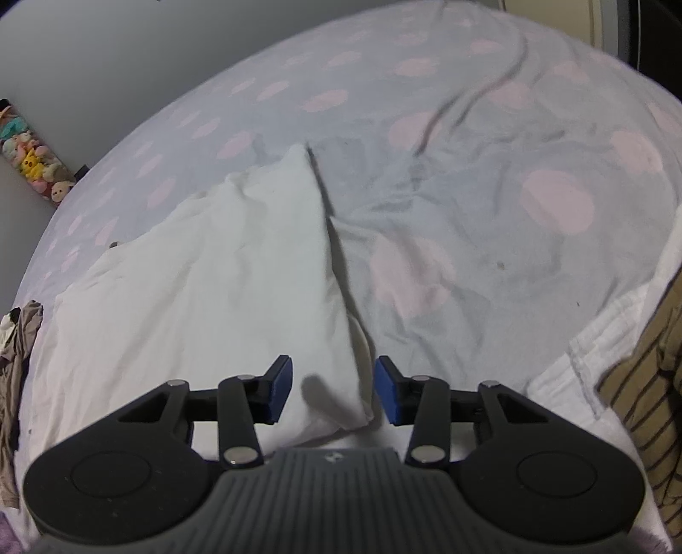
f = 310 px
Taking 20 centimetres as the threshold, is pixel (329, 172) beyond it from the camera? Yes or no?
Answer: Yes.
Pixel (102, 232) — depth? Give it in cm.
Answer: About 50.8 centimetres.
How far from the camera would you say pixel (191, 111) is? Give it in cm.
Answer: About 68.5 centimetres.
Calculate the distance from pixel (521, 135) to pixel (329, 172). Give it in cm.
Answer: About 20.4 centimetres.
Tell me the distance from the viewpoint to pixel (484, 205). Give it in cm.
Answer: About 23.3 centimetres.
